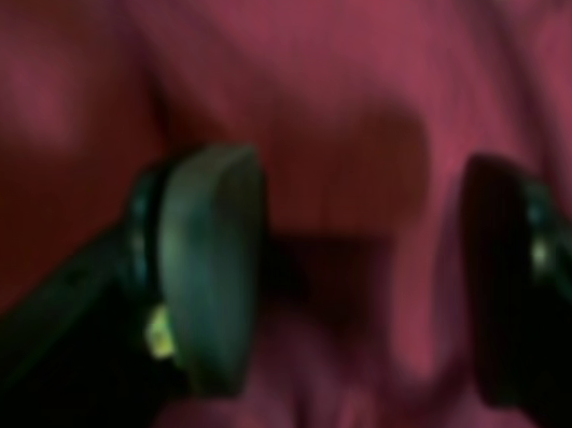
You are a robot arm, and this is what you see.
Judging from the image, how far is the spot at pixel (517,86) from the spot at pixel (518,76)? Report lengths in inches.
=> From the spot at pixel (517,86) to the spot at pixel (518,76) it is 0.1 in.
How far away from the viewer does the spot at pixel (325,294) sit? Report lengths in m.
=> The depth of the spot at pixel (325,294) is 0.145 m.
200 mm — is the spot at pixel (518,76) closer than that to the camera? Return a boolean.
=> true
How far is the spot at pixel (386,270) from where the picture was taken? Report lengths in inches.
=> Relative to the camera, the spot at pixel (386,270) sits at a depth of 5.6 in.
